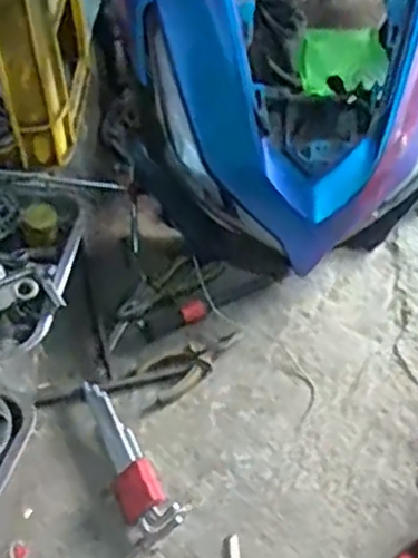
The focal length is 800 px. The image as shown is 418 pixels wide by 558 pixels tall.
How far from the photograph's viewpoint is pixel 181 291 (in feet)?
3.380

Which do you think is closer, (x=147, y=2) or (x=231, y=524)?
(x=231, y=524)

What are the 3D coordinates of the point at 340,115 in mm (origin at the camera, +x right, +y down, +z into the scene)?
(160, -197, 994)

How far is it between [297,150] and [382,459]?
1.237 feet

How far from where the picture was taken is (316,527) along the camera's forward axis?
83.4 cm

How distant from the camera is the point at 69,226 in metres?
0.941

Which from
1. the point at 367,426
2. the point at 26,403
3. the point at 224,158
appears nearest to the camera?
the point at 26,403

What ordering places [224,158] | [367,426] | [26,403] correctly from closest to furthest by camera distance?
[26,403] → [367,426] → [224,158]

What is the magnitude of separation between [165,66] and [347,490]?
54.5 cm

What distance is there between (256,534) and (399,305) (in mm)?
380

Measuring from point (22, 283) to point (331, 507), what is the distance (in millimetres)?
414

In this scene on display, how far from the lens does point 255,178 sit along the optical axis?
0.992 metres

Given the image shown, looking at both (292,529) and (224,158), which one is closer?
(292,529)

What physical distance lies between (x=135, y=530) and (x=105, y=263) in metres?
0.399

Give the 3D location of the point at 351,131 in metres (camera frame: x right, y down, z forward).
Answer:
(0.173, -0.177, 0.992)

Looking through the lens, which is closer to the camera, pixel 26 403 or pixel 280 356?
pixel 26 403

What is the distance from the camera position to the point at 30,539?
2.652 feet

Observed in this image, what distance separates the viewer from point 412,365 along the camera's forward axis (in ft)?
3.230

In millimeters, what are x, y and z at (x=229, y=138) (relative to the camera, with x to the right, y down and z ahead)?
(25, -170, 999)

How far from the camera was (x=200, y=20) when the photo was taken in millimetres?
956

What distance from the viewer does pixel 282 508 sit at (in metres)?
0.852

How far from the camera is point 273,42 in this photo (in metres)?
1.285

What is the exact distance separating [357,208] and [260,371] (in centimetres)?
23.5
